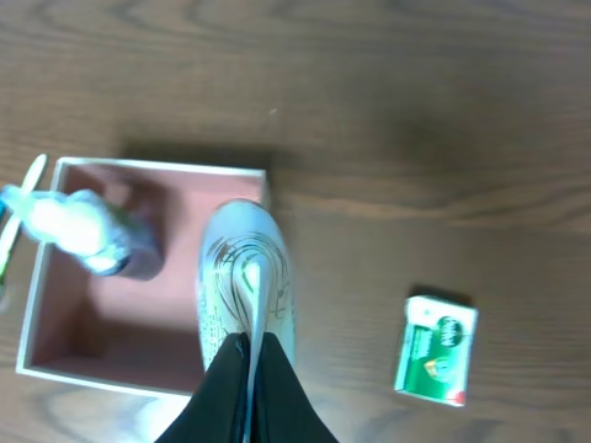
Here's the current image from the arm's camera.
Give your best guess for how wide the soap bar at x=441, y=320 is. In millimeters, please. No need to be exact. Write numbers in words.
fifty-eight millimetres
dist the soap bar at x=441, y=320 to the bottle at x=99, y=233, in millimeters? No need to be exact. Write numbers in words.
three hundred six millimetres
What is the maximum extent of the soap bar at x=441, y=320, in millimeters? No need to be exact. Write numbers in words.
eighty-six millimetres
